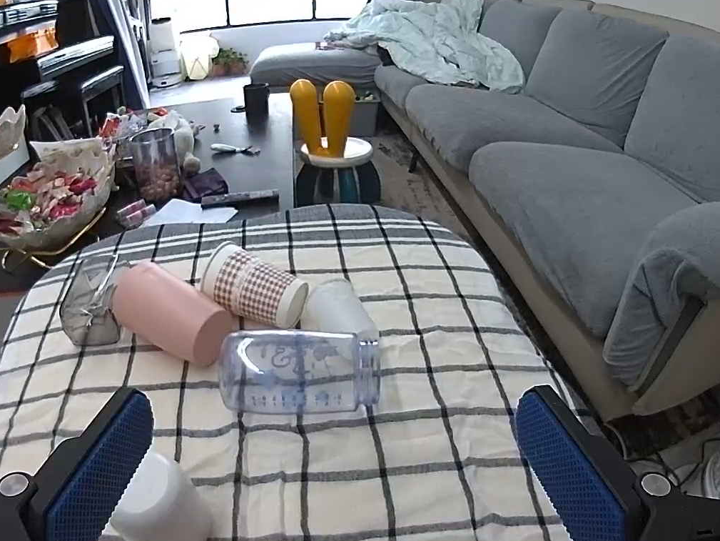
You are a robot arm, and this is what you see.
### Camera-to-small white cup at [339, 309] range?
0.402 meters

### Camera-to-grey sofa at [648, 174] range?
1.021 meters

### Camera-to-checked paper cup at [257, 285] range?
0.419 meters

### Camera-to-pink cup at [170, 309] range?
0.383 meters

